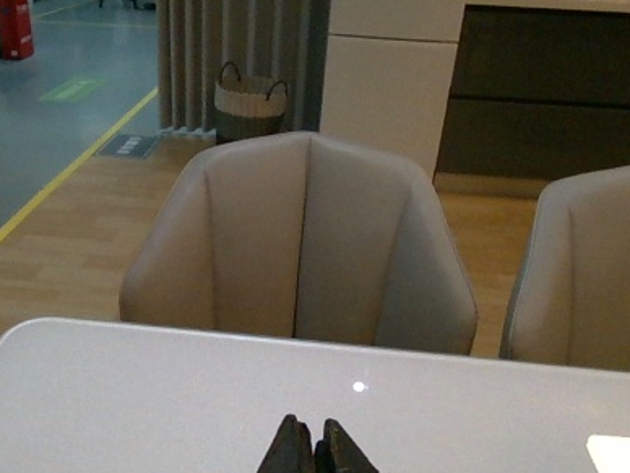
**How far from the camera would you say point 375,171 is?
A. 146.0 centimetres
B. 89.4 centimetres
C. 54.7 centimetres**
B.

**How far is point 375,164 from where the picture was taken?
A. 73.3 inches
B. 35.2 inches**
B.

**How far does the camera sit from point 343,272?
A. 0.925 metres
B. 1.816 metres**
A.

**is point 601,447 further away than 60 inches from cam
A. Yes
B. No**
B.

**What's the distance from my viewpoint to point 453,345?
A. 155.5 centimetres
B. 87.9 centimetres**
B.

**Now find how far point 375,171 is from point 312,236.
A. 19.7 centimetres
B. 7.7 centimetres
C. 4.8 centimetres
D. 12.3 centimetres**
D.

